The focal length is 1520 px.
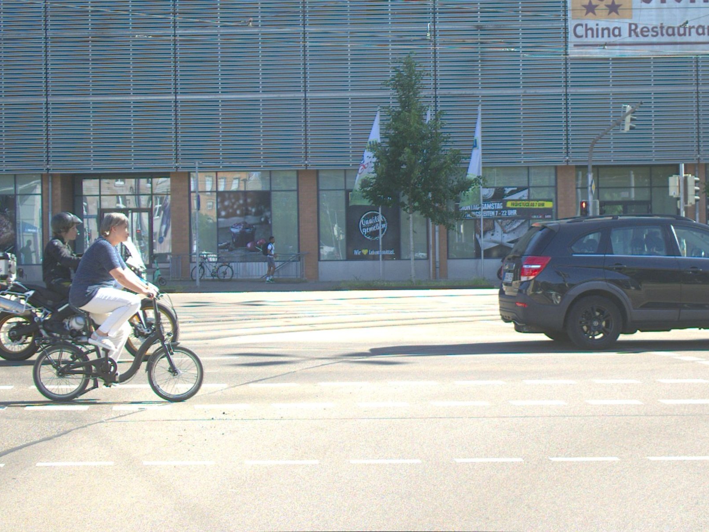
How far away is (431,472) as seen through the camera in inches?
392

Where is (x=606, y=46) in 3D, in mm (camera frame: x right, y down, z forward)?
(10304, -8915, 61833)

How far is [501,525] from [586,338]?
1129 cm

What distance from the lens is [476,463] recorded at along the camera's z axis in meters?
10.3

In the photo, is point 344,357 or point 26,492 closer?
point 26,492

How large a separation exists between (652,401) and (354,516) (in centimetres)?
601

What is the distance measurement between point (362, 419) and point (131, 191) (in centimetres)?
5461

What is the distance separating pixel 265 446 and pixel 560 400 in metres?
3.79

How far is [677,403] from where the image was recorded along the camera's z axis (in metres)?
13.7

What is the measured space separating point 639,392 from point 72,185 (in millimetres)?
51600

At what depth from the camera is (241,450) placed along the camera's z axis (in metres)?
10.8

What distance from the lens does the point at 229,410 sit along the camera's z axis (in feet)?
42.9

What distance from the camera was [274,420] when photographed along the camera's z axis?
12.4 meters

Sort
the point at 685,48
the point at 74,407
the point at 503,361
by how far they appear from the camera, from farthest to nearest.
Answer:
the point at 685,48 → the point at 503,361 → the point at 74,407

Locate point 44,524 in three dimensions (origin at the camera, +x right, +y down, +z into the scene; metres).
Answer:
(-1.65, 1.36, 8.11)

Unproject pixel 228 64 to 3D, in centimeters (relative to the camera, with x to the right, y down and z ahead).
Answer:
(-521, -828, 6280)

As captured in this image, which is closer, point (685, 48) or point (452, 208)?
point (452, 208)

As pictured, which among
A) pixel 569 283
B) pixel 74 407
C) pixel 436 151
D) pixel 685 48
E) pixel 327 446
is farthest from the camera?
pixel 685 48

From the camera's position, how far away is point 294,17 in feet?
205

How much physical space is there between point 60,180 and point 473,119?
17446 millimetres

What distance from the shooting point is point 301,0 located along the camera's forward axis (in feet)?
206

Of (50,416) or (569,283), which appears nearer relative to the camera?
(50,416)

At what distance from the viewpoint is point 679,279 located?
63.3 feet
